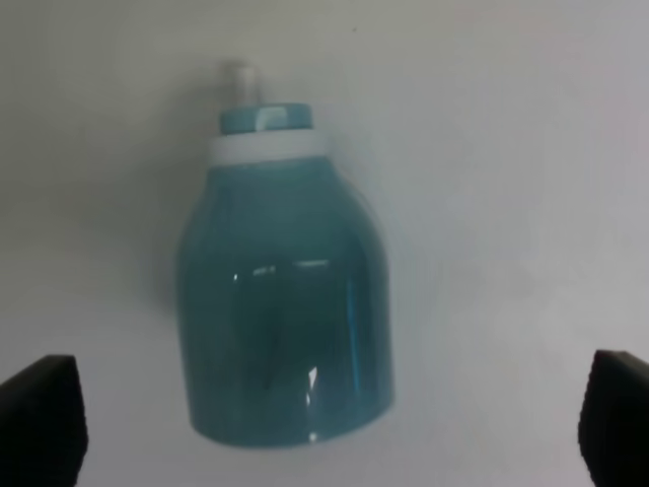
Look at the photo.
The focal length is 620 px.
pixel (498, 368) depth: 0.240 m
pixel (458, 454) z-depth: 0.243 m
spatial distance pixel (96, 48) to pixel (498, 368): 0.193 m
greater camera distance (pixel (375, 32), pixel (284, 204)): Pixel (375, 32)
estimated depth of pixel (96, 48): 0.228 m
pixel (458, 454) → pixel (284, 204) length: 0.142 m
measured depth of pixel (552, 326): 0.238 m
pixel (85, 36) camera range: 0.228 m
